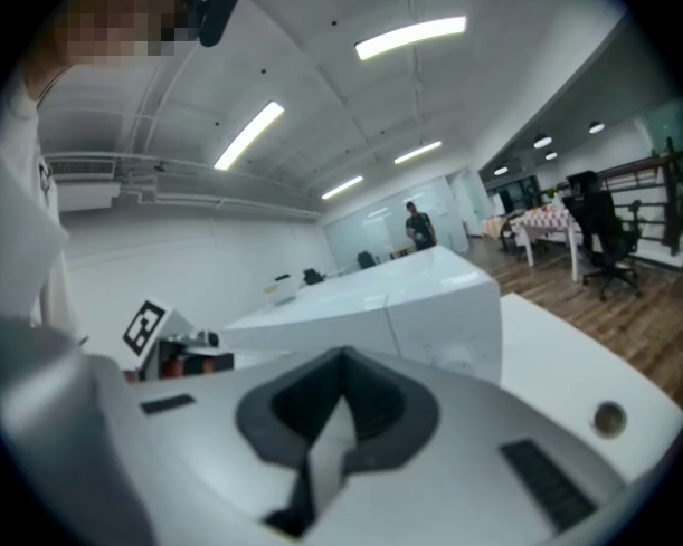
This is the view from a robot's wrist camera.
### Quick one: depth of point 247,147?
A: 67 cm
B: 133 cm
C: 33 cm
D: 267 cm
D

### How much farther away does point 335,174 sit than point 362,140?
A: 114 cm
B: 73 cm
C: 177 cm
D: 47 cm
A

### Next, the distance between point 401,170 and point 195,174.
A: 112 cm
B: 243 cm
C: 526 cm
C

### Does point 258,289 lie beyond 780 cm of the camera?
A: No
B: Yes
A

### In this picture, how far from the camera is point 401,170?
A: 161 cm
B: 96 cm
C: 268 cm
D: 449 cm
D

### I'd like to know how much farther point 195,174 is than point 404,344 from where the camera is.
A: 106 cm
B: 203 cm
B

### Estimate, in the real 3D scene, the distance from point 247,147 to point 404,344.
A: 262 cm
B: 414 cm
B

